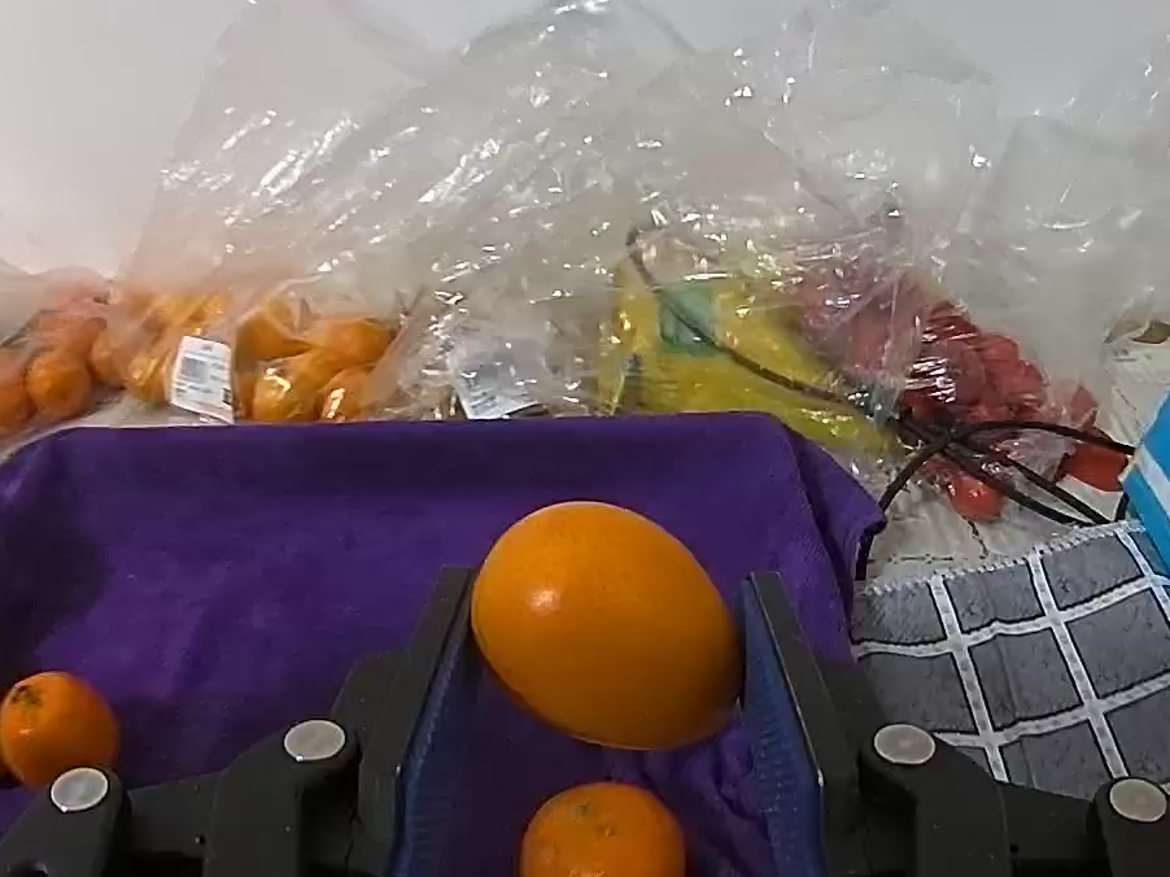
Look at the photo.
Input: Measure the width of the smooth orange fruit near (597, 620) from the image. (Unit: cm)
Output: 4 cm.
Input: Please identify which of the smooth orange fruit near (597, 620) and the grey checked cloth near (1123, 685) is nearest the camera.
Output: The smooth orange fruit.
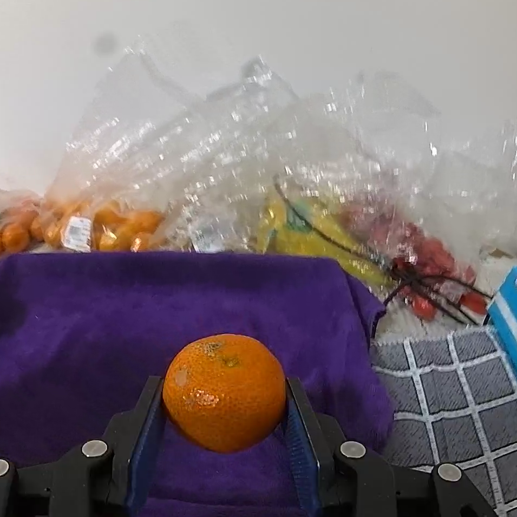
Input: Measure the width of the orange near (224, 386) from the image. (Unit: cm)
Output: 4 cm.
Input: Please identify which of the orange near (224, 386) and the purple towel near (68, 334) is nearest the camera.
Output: The orange.
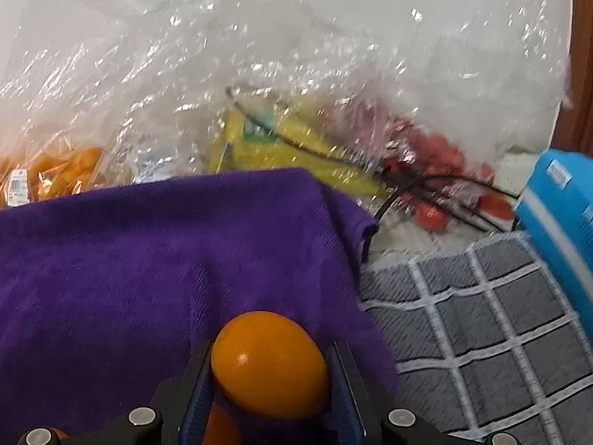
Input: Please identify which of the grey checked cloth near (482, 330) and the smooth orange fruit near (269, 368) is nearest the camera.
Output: The smooth orange fruit.
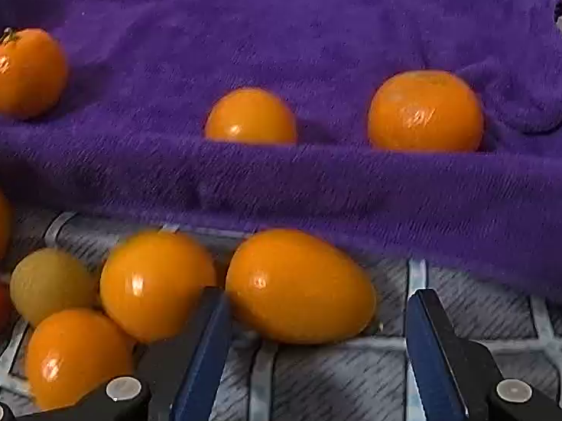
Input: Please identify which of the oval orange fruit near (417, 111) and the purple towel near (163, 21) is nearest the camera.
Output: The oval orange fruit.
